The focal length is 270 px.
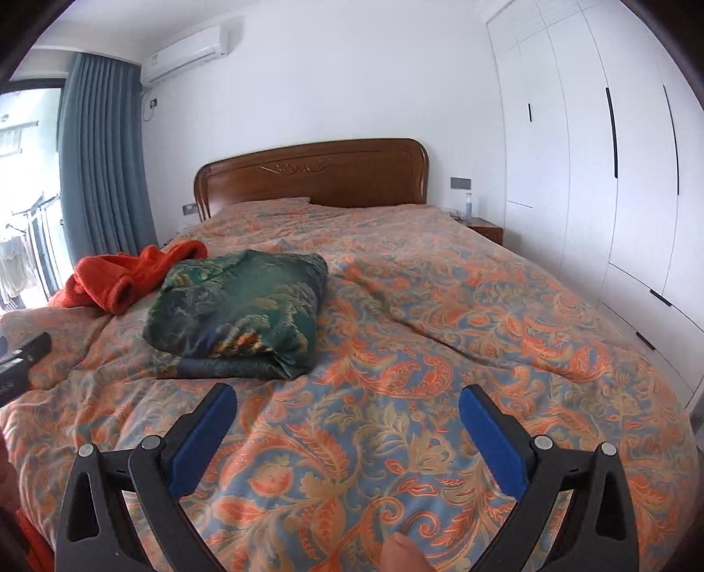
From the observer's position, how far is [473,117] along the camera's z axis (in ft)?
5.395

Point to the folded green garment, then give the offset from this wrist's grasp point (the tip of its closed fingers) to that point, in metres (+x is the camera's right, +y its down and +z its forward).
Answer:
(237,308), offset (-0.141, -0.030, 0.200)

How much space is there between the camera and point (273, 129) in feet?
5.567

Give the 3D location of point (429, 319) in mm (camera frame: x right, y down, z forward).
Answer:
(150, 29, 474)

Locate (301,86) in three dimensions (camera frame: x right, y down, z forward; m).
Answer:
(-0.343, -1.651, 1.548)

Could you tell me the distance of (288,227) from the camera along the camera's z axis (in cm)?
136.2

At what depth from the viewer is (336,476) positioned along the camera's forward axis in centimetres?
21.8

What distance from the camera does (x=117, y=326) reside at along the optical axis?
49.1 cm

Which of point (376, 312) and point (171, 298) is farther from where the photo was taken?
point (376, 312)

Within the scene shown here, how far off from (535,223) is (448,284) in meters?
1.754

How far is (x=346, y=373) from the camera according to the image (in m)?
0.346

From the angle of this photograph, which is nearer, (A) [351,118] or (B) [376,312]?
(B) [376,312]

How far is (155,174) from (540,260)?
3.305 meters

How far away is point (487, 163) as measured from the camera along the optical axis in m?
1.831

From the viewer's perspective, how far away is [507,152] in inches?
69.36

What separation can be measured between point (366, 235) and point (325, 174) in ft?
3.116

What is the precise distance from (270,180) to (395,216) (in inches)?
38.11

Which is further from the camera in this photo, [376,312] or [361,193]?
[361,193]
